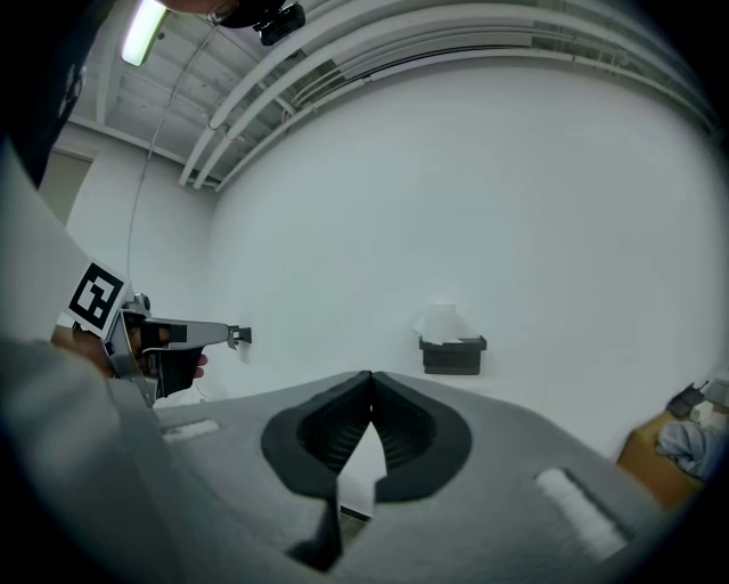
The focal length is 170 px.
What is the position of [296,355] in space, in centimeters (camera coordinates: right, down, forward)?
(-31.9, 30.7, 73.5)

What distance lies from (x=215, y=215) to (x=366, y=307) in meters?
2.21

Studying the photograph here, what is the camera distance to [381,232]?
0.61 metres

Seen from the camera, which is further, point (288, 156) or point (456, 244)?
point (288, 156)

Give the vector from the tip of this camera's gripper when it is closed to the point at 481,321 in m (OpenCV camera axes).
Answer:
(0.344, 0.041, 0.337)

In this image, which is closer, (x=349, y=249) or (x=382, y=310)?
(x=382, y=310)

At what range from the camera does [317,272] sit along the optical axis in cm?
71.9

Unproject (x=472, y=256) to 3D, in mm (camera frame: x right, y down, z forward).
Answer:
(322, -100, 468)

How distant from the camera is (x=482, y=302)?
0.45 m

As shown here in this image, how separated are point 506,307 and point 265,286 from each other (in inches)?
42.18

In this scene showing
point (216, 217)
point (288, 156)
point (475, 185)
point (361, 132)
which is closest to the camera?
point (475, 185)

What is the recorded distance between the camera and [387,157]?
0.62 metres

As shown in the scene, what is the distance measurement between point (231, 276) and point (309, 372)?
3.236 ft

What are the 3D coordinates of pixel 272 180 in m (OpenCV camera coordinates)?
(-0.652, -0.758, 1.004)

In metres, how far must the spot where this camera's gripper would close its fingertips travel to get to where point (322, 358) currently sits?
0.63

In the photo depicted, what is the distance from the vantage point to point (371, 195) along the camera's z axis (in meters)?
0.64

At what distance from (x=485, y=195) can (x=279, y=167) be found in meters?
1.27

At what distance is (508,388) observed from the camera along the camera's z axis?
0.38 m

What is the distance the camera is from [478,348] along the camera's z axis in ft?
1.21

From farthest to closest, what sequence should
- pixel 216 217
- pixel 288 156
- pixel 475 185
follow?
pixel 216 217 → pixel 288 156 → pixel 475 185

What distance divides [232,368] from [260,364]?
446mm

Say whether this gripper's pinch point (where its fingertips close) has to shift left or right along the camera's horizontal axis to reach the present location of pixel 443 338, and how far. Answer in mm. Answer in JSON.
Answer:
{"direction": "right", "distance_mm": 216}

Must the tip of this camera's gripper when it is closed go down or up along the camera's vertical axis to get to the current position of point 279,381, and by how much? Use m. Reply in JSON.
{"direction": "down", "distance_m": 0.430}

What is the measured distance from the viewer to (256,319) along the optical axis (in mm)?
902

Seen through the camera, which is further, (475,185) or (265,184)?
(265,184)

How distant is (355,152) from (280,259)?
0.66m

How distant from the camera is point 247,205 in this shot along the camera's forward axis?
1.13 meters
